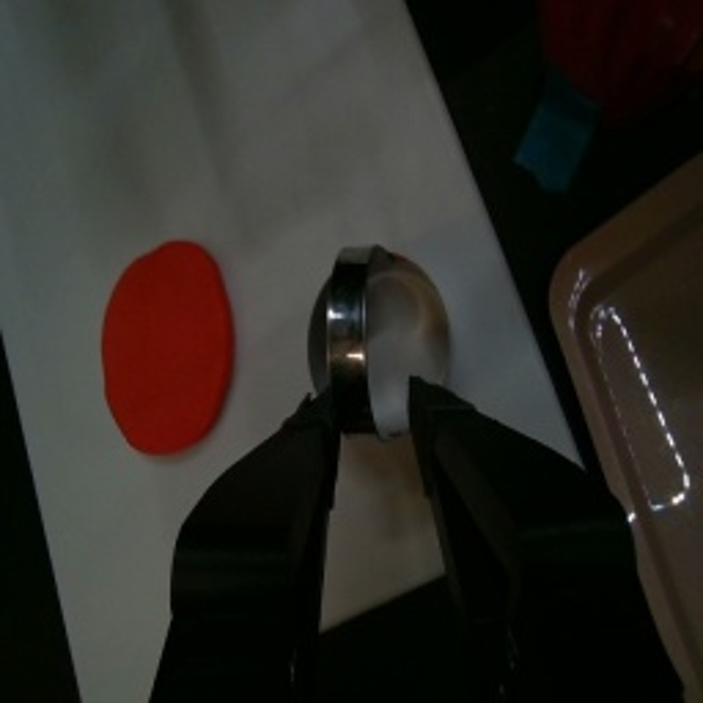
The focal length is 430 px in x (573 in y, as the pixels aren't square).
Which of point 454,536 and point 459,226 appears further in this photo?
point 459,226

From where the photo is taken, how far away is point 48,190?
0.248 m

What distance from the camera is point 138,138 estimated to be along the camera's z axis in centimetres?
23.0

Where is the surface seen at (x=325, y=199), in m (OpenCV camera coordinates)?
(-0.010, -0.053, 0.196)

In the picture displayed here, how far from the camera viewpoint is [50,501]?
0.235 metres

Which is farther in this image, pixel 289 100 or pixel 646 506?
pixel 289 100

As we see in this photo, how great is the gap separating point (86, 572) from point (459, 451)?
22.0 centimetres

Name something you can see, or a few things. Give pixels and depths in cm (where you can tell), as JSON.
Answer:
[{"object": "round metal cutter", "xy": [383, 336]}, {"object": "flat red dough disc", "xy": [166, 344], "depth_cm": 20.9}, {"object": "white cutting board", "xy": [248, 166], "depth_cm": 20.9}]

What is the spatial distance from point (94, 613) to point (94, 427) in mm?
73

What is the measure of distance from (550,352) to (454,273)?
0.145 feet

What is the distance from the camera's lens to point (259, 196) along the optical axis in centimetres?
20.6

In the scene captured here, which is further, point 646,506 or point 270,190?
point 270,190

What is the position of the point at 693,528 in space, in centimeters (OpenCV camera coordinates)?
(12.1, 4.6, 14.9)

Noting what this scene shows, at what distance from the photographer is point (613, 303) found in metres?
0.160

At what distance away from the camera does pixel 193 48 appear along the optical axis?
22.2cm

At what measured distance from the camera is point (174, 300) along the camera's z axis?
209mm

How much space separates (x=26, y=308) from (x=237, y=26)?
0.172m

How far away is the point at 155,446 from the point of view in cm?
20.9
